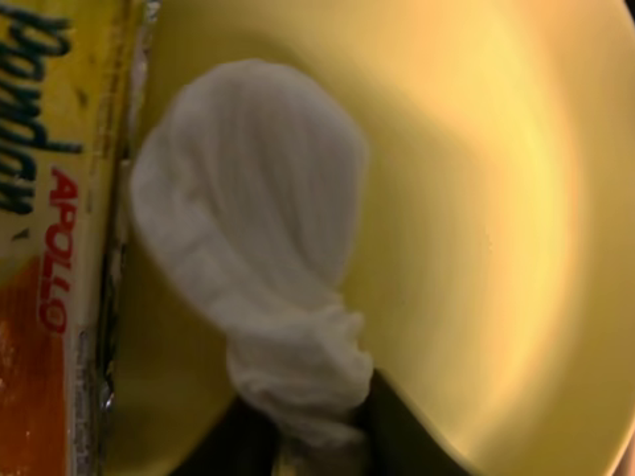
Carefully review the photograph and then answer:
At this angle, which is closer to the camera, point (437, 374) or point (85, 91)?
point (85, 91)

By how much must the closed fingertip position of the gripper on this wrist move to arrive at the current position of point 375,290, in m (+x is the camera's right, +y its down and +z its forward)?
(0.015, -0.021, 0.007)

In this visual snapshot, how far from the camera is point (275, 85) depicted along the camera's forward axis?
0.089m

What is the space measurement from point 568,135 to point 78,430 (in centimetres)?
12.4

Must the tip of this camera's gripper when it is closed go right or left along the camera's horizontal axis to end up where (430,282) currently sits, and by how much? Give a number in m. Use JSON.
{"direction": "right", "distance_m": 0.029}

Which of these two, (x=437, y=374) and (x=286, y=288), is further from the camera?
(x=437, y=374)

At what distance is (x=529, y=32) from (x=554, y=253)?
0.053m

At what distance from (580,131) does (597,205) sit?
0.059 feet

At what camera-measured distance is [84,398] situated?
0.264 ft

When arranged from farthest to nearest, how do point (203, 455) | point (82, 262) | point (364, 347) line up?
point (364, 347) > point (82, 262) > point (203, 455)

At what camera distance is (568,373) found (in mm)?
103

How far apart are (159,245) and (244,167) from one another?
0.074ft

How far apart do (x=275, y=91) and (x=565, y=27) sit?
0.067 m

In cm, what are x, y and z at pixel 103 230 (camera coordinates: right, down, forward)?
(-4.1, -0.1, 8.2)

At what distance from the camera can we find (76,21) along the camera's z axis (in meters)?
0.081

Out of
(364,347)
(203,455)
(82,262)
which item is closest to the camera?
(203,455)

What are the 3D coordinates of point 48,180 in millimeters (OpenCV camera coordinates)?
(-50, -11, 80)

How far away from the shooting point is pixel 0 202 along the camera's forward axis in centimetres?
7.7

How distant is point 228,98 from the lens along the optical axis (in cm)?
8.7

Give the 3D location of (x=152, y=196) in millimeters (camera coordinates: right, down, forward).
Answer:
(-32, -8, 83)

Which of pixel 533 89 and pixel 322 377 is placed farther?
pixel 533 89

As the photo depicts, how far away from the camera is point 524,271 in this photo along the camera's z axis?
108 mm

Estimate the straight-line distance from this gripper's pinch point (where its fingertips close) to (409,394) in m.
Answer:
0.026

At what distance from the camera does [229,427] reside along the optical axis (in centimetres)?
6.8

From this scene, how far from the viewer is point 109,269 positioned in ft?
0.275

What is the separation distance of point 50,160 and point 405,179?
75 mm
